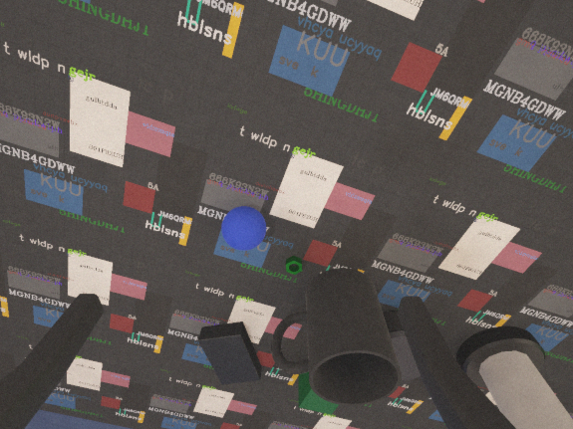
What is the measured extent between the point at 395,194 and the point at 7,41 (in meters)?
0.327

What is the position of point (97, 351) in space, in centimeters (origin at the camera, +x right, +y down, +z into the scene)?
(-24.5, 17.8, 41.0)

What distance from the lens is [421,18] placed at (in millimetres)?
219

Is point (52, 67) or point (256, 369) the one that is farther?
point (256, 369)

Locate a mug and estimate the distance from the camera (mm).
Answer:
[339, 331], 264 mm

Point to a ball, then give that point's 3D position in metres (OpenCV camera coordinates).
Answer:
(243, 228), at (-0.036, 0.012, 0.265)

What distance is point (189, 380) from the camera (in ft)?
1.435

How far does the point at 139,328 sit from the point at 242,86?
0.314 m

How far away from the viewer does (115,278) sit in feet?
1.133

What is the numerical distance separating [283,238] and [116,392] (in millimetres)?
364

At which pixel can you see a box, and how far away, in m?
[230, 352], 0.373 m

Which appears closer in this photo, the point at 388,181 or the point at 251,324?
the point at 388,181

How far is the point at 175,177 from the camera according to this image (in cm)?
28.3

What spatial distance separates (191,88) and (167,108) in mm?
27

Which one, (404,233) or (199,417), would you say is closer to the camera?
(404,233)

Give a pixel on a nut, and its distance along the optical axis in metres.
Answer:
(294, 261), 0.317 metres

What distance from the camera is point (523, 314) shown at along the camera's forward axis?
359mm

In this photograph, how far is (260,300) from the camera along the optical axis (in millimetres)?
357

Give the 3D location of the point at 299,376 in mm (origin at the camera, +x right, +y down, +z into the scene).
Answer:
(17, 212, 417)

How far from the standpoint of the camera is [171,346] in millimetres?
402

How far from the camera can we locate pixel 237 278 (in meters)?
0.341
